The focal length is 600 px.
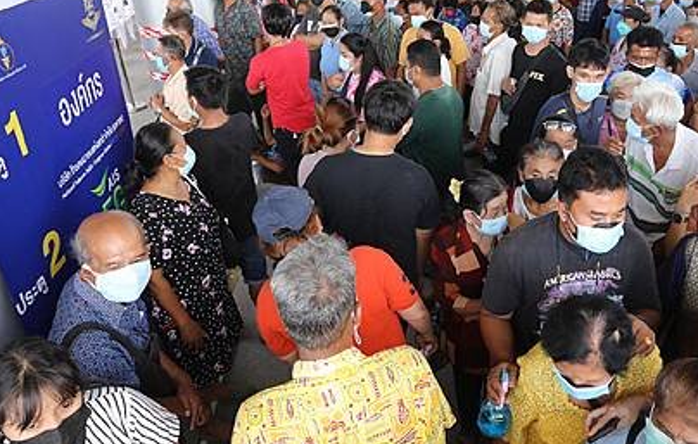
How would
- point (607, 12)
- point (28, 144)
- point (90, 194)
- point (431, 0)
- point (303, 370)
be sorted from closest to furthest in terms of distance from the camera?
point (303, 370) < point (28, 144) < point (90, 194) < point (431, 0) < point (607, 12)

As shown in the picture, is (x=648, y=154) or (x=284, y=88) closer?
(x=648, y=154)

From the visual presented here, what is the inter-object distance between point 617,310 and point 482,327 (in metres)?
0.71

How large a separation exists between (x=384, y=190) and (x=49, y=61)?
150 centimetres

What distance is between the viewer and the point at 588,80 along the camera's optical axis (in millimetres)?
3486

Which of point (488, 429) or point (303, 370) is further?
point (488, 429)

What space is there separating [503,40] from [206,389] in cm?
354

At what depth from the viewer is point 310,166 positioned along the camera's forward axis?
3511mm

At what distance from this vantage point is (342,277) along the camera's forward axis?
1.67m

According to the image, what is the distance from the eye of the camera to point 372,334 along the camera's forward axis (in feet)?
8.19

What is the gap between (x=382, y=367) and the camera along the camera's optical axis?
64.1 inches

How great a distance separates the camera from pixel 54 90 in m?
2.57

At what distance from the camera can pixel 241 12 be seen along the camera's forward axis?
6.66m

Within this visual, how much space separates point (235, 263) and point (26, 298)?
147 cm

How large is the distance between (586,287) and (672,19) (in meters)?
5.34

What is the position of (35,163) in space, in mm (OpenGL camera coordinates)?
(-1174, 225, -2374)

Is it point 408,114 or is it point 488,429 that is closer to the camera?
point 488,429

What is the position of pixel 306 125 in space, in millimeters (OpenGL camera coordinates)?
(-338, 794, -4926)

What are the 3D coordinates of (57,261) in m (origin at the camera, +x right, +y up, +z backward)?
(-1.14, -0.15, -2.49)

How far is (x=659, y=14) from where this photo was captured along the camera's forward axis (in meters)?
7.07

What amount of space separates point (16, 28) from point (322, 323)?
1.66 metres

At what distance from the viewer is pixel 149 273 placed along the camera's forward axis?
2287mm

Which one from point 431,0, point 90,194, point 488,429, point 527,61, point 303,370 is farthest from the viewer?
point 431,0
